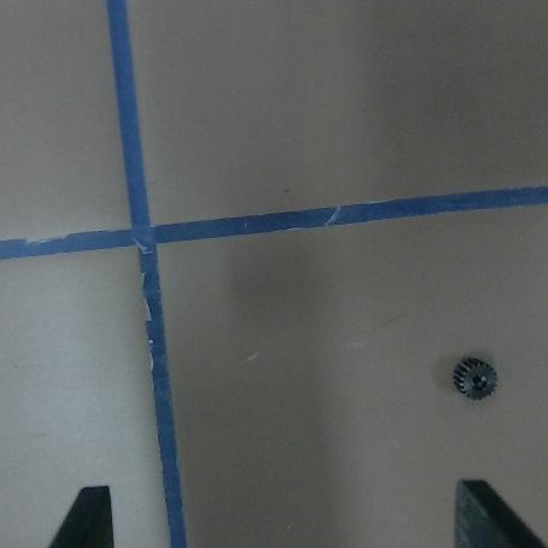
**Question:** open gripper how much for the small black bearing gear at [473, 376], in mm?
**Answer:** Best guess: 23 millimeters.

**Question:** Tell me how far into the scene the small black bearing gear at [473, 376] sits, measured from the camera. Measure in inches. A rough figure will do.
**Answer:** Roughly 12 inches from the viewpoint.

